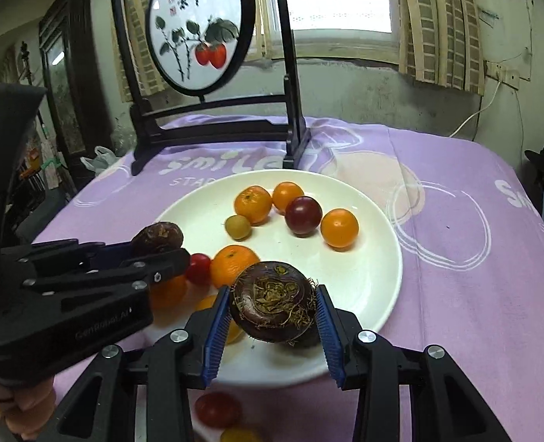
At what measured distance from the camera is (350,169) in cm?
33.1

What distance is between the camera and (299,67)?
831 millimetres

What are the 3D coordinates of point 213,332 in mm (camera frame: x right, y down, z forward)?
(-22, 41, 80)

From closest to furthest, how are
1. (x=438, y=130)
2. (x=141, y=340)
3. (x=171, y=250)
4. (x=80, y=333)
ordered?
(x=80, y=333) < (x=171, y=250) < (x=141, y=340) < (x=438, y=130)

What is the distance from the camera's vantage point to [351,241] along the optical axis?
21.8cm

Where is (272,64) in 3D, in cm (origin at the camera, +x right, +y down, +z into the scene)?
(0.3, -65.3, 84.9)

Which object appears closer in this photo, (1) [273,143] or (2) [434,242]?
(2) [434,242]

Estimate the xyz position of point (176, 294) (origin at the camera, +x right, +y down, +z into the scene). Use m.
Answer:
(-0.079, 0.060, 0.181)

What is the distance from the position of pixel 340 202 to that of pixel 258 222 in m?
0.096

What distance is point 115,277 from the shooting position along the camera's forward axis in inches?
3.50

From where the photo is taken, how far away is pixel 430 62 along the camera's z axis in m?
0.484

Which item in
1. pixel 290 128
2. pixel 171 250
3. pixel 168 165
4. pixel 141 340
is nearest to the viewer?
pixel 171 250

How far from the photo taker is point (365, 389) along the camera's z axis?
0.051 metres

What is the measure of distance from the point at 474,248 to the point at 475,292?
2.34 inches

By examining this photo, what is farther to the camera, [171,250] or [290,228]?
[290,228]

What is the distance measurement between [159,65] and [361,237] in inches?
19.73

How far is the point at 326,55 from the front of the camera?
76.2cm

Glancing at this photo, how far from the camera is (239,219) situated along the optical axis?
24.8 centimetres

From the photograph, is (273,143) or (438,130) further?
(438,130)

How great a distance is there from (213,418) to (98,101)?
1.713 meters

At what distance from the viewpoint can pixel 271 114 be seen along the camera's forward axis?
3.275 feet

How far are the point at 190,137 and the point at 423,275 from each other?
18.22 inches

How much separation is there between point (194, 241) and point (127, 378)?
8.45 inches
